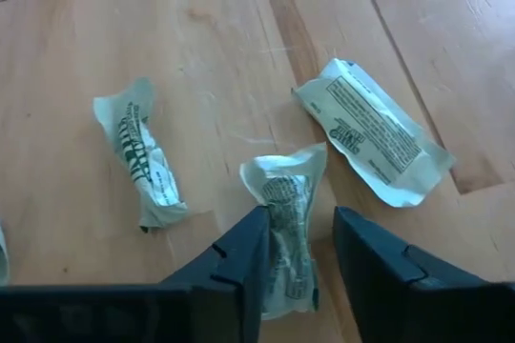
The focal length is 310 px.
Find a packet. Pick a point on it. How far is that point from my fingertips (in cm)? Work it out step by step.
Where the fingertips would meet: at (309, 222), depth: about 10.9 cm
Packet: at (401, 165), depth: about 11.2 cm
Forward = object depth - fingertip depth = 11.2 - 10.9 = 0.3 cm
Right of the fingertips: about 3.4 cm
Down from the fingertips: about -2.0 cm
Straight-line distance = sqrt(forward^2 + right^2 + down^2) = sqrt(0.3^2 + 3.4^2 + (-2.0)^2) = 4.0 cm
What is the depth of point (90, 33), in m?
0.14
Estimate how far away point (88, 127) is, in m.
0.12
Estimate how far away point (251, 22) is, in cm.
13.6
